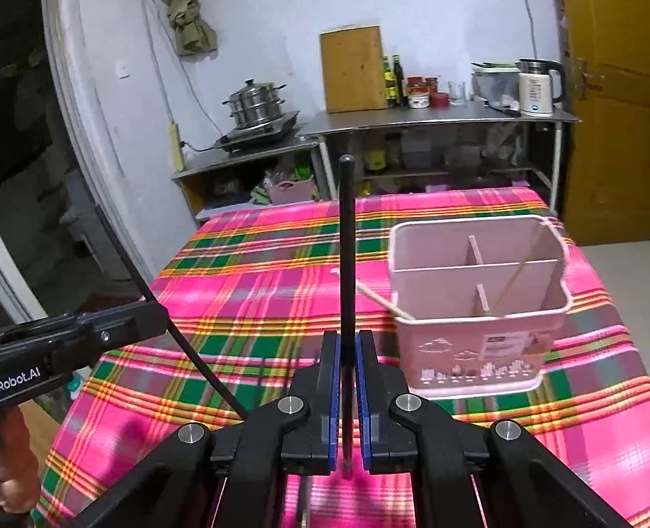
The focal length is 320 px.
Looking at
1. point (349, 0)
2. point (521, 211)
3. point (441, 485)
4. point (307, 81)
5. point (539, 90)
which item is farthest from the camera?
point (307, 81)

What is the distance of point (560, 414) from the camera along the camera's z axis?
8.58 inches

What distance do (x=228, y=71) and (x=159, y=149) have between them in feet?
2.073

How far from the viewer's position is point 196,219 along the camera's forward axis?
157.3 cm

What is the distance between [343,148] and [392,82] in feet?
1.395

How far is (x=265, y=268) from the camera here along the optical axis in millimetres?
531

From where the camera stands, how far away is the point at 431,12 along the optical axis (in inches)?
45.34

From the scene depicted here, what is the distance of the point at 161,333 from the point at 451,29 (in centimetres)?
172.9

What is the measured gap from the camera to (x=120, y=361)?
41.3 cm

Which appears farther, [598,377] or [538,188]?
[538,188]

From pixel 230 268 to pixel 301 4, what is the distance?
4.930 ft

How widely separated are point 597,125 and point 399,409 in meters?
1.635

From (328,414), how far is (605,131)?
1.688m

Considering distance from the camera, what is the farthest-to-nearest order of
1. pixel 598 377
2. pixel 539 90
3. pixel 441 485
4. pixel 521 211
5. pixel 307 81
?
pixel 307 81 → pixel 539 90 → pixel 521 211 → pixel 598 377 → pixel 441 485

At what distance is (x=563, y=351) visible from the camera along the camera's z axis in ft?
0.884

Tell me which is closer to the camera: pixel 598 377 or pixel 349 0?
pixel 598 377

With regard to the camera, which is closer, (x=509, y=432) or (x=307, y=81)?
(x=509, y=432)

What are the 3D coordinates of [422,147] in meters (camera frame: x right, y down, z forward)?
(0.483, -0.583, 1.472)

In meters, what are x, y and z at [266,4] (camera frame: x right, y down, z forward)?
(-0.333, -1.359, 1.262)

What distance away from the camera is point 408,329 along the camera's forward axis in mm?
234

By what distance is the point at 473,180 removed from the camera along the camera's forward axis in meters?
1.326

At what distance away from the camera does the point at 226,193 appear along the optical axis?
1567 millimetres

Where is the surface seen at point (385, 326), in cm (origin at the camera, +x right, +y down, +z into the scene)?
(7.1, 7.4, 37.2)
